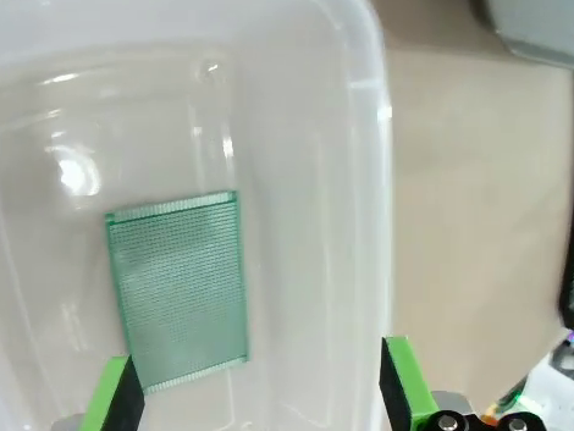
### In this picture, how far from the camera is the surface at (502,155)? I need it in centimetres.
That's 41.5 centimetres.

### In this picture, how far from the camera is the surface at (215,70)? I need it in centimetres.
That's 23.8 centimetres.

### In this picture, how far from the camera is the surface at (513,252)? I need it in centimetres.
That's 46.7 centimetres.

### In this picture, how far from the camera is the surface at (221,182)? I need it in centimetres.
That's 25.5 centimetres.

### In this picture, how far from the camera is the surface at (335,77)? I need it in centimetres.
That's 18.8 centimetres.

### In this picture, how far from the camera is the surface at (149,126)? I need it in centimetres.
That's 22.6 centimetres.

